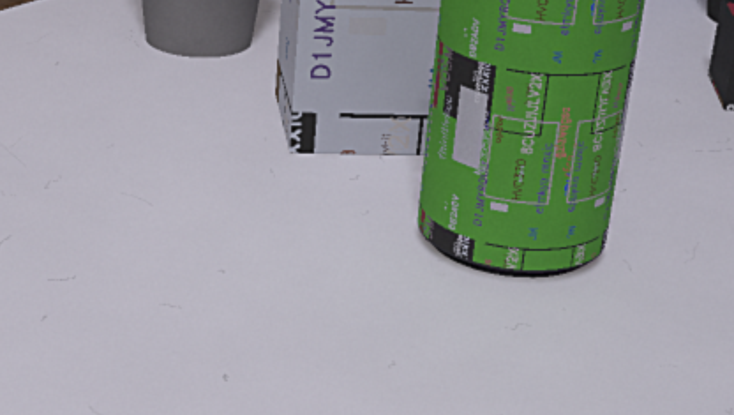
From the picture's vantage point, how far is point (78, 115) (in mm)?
648

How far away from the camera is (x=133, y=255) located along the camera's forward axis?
537 millimetres

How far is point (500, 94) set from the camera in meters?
0.52

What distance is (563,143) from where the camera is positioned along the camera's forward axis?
1.718 ft

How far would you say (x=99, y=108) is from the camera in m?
0.66

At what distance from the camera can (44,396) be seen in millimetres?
451

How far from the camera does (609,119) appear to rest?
530mm

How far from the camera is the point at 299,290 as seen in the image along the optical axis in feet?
1.72

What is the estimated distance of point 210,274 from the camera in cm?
52.9
